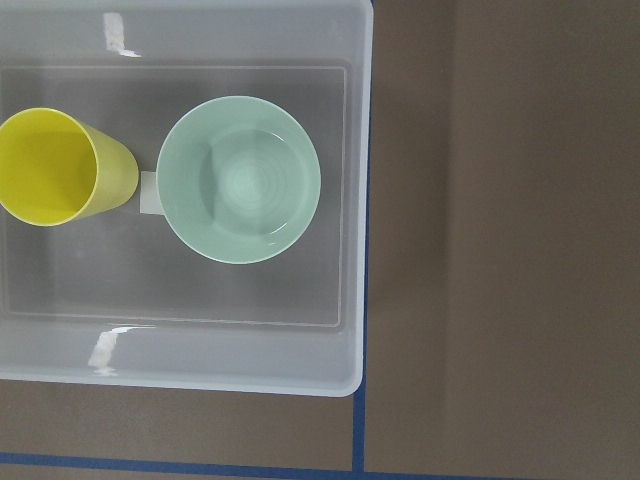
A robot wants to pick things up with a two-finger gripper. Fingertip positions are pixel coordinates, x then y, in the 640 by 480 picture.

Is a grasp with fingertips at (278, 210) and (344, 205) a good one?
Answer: No

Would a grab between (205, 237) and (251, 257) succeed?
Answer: No

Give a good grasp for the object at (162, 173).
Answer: [[234, 271], [240, 231]]

